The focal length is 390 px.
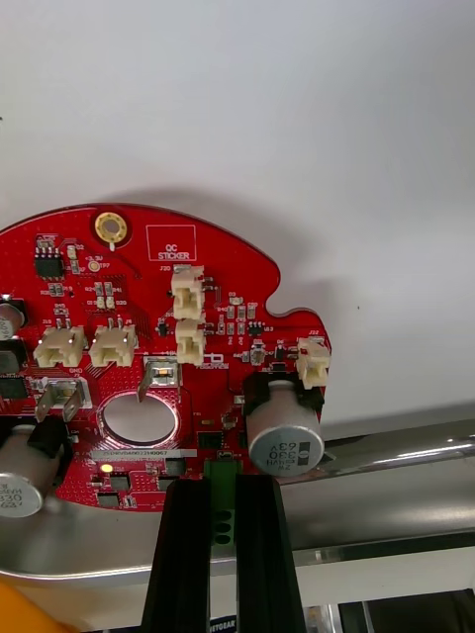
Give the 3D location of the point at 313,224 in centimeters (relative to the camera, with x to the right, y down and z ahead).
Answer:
(2.0, -1.9, 9.1)

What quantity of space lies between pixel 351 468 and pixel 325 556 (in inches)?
1.10

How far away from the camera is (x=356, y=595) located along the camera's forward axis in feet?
0.711

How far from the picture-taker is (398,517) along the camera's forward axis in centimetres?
11.8

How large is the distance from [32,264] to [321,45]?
72mm

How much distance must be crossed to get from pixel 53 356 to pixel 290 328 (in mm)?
55

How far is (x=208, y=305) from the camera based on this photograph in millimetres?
87

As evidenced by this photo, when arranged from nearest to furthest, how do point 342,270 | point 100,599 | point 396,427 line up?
point 342,270
point 396,427
point 100,599

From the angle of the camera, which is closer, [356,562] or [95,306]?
[95,306]

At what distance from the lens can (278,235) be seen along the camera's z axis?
0.304 ft

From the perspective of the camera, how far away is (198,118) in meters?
0.078

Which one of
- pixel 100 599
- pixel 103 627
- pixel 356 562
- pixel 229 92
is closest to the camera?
pixel 229 92

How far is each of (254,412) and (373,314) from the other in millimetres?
42

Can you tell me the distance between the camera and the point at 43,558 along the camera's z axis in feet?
0.430

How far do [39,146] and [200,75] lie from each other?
1.45 inches

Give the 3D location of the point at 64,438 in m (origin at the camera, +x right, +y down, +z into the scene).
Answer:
(-0.043, 0.035, 0.102)

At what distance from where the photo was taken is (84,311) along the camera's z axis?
0.087m

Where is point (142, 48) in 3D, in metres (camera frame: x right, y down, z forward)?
(-0.016, -0.048, 0.072)

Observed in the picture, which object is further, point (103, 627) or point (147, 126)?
point (103, 627)

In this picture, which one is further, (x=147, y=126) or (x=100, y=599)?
(x=100, y=599)

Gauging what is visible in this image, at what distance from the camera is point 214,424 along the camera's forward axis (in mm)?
104

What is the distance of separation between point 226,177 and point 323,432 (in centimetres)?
9.1

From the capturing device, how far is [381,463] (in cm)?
12.9
